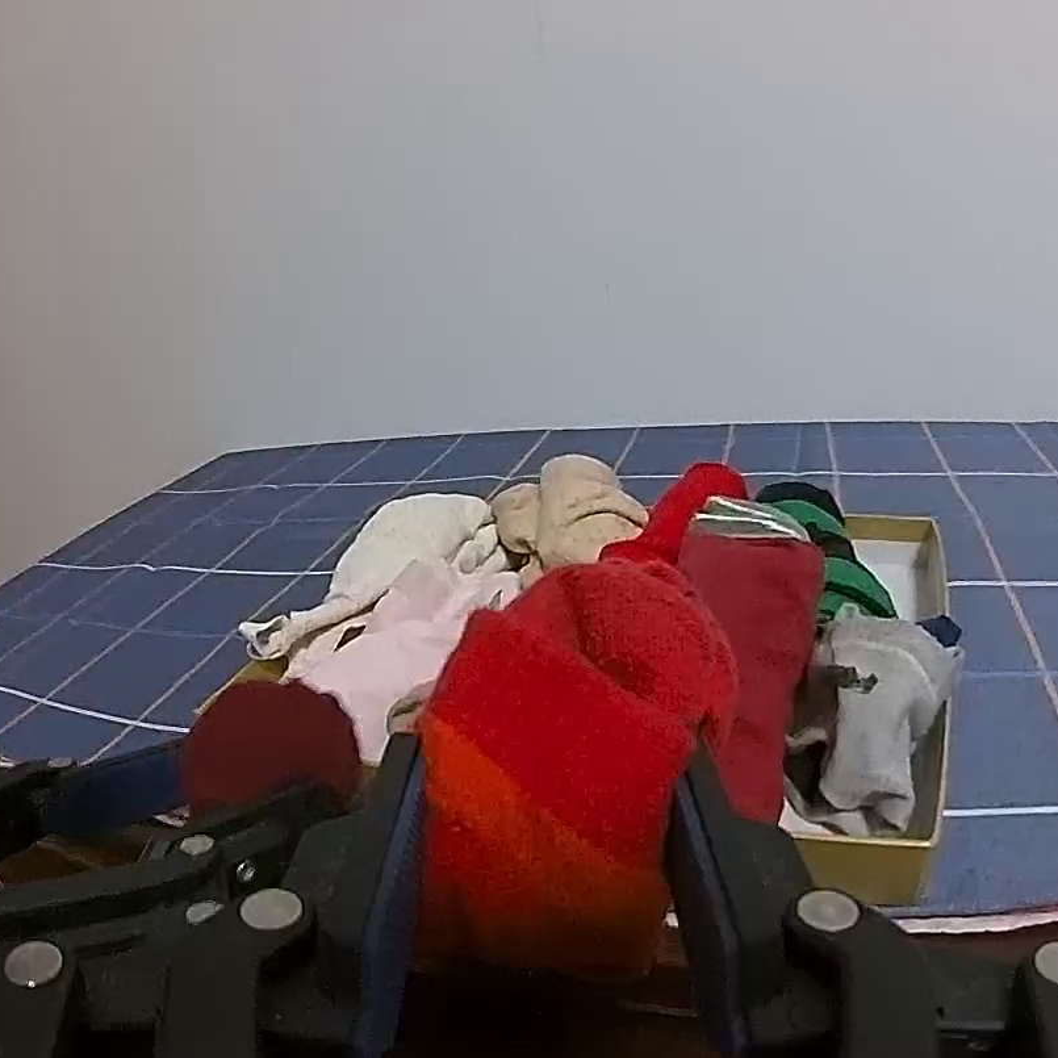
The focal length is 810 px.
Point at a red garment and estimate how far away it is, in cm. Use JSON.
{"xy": [571, 707], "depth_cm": 10.6}
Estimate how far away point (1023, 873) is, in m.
0.206
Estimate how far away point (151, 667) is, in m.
0.417
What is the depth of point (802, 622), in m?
0.281
